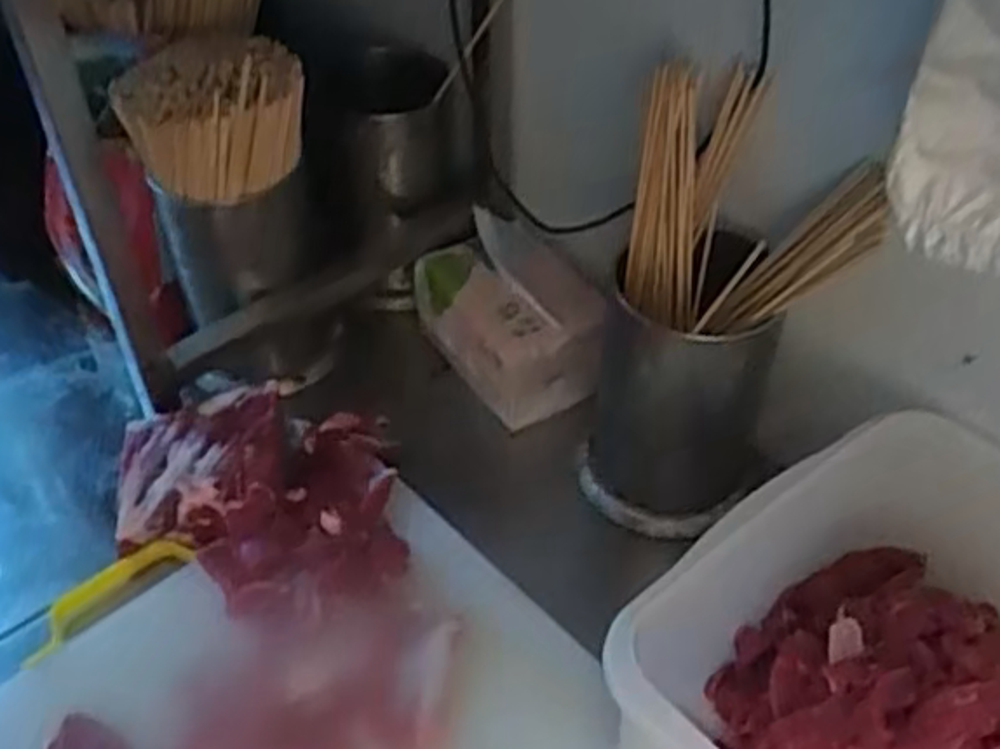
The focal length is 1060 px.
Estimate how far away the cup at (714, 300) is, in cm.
61.0
